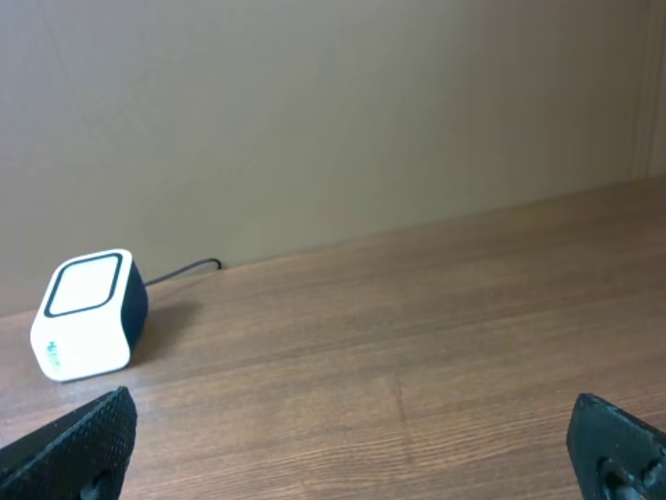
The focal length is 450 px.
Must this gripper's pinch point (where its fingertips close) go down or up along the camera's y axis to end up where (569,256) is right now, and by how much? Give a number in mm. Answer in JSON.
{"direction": "up", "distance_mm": 28}

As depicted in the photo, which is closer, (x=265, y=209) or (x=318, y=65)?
(x=318, y=65)

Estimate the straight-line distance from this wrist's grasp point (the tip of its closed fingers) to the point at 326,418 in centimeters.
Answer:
27.0

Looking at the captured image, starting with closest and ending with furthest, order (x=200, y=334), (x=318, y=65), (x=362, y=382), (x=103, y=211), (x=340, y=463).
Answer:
(x=340, y=463) < (x=362, y=382) < (x=200, y=334) < (x=318, y=65) < (x=103, y=211)

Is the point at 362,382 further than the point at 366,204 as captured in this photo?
No

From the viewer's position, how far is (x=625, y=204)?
0.57m

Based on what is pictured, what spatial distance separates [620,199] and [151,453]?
61.8 centimetres

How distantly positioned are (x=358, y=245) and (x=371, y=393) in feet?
0.93

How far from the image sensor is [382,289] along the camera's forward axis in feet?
1.64

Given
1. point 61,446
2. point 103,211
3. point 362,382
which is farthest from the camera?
point 103,211

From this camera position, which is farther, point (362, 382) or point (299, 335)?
point (299, 335)

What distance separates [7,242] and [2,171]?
0.10 meters

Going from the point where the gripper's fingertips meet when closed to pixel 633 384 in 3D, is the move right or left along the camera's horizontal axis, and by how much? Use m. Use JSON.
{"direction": "right", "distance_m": 0.213}

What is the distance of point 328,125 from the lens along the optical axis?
0.57m

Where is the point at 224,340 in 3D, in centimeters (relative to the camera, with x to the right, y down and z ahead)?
(-11.2, 9.4, 47.4)

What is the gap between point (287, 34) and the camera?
0.52 meters

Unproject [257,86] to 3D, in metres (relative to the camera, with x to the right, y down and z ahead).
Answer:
(-0.089, -0.195, 0.541)

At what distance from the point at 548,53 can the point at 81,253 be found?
0.66 metres

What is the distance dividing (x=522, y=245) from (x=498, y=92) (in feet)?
0.66

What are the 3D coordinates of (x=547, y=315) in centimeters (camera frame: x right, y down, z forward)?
(19.5, 6.0, 39.9)

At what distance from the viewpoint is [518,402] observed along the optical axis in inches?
12.61

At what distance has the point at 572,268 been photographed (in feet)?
1.51

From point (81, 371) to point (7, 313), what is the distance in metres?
0.27

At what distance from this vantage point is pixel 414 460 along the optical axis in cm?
29.5

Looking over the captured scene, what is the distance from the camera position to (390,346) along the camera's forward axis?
409 millimetres

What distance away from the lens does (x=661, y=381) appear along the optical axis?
1.012 ft

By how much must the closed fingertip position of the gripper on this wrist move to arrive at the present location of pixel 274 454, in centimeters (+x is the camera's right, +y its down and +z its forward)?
(-4.6, 11.3, 23.1)
